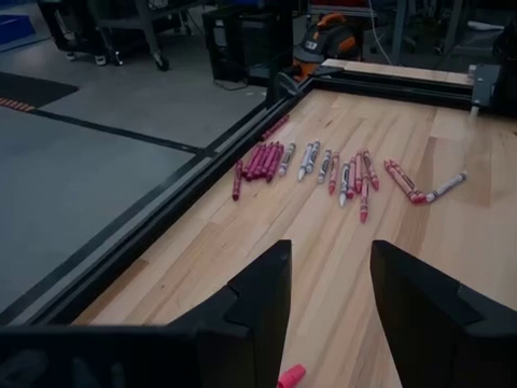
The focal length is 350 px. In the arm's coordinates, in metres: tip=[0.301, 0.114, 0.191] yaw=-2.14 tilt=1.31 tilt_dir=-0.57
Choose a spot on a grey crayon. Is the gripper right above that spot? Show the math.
Grey crayon: pixel (329, 152)
Going straight down, the gripper lands: below the picture
Gap right in the picture ~ 0.019 m
Gap up in the picture ~ 0.382 m
Picture right, in the arm's axes = (cos(yaw), sin(yaw)) = (cos(-2.14), sin(-2.14)) = (-0.539, -0.842)
Picture up, in the arm's axes = (-sin(yaw), cos(yaw)) = (0.842, -0.539)
Move = gap right * picture right + gap up * picture up = 0.019 * (-0.539, -0.842) + 0.382 * (0.842, -0.539) = (0.311, -0.222) m
New position = tip + move = (0.301, 0.114) + (0.311, -0.222) = (0.612, -0.108) m
Distance to move = sqrt(0.311**2 + (-0.222)**2) = 0.382 m
Lined up (within 0.02 m)? 0.382 >= 0.02, so no
